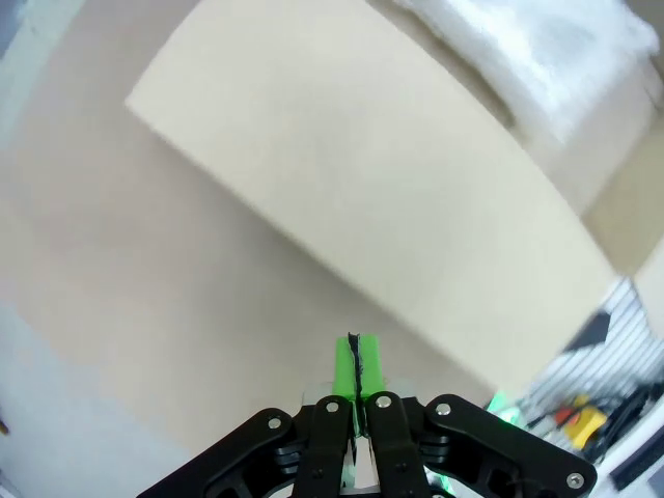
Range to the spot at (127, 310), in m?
0.343 m
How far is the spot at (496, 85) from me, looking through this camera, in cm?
28.0 cm
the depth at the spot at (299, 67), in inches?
7.2 in
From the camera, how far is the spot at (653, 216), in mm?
233 mm
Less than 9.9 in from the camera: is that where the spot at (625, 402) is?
no
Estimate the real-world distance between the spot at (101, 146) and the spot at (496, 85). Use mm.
358 mm
